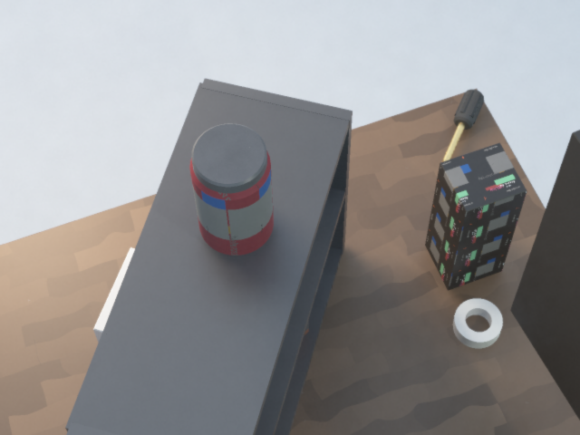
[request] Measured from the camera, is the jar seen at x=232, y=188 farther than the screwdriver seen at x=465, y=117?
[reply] No
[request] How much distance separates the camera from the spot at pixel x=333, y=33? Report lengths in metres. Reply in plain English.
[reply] In camera coordinates, the spot at pixel x=333, y=33 has a depth of 2.56 m.
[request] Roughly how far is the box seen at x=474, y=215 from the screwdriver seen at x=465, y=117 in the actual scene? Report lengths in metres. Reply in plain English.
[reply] A straight line from the box seen at x=474, y=215 to the screwdriver seen at x=465, y=117 would be 0.28 m long.
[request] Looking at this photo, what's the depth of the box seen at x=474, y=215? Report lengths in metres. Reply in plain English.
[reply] From the look of it, the box seen at x=474, y=215 is 1.31 m from the camera.
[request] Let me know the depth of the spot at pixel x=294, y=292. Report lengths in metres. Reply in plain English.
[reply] Looking through the camera, the spot at pixel x=294, y=292 is about 1.13 m away.
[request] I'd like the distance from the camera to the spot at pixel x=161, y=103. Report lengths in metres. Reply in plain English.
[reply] Looking through the camera, the spot at pixel x=161, y=103 is about 2.47 m away.
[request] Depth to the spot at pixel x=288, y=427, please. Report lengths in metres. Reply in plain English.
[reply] Looking through the camera, the spot at pixel x=288, y=427 is about 1.37 m away.
